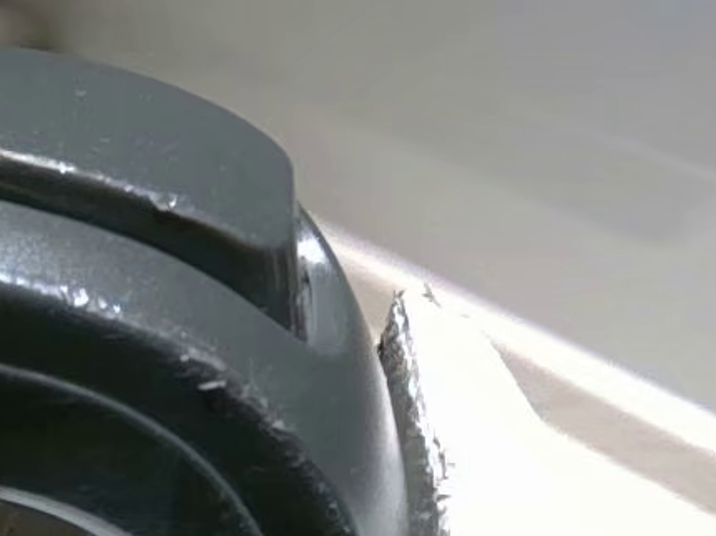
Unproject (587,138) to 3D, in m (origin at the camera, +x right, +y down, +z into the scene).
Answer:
(0.102, -0.057, 0.526)

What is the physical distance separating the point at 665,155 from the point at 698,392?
123 mm

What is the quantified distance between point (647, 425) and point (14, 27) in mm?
461

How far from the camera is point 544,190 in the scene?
55.1 centimetres

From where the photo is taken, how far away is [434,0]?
541 mm

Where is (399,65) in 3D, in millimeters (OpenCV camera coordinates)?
(18, -101, 568)

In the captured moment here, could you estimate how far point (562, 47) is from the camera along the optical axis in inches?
20.24

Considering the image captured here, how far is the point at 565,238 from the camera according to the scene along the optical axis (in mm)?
556

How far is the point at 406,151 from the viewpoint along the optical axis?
589 mm

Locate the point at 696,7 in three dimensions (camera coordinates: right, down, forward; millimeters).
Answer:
(133, -103, 473)

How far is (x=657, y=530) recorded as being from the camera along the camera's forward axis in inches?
21.68

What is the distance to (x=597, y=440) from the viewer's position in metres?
0.58

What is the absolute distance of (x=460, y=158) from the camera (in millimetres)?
571

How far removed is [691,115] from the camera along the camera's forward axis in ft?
1.62
